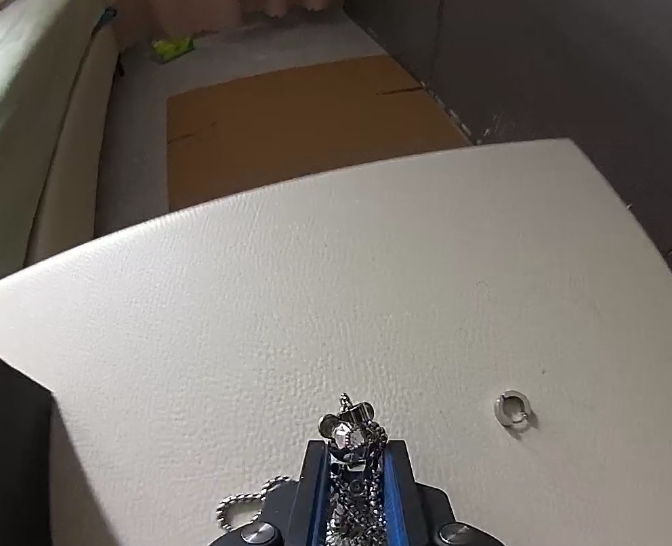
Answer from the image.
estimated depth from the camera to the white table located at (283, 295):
0.173m
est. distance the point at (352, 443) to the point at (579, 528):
0.098m
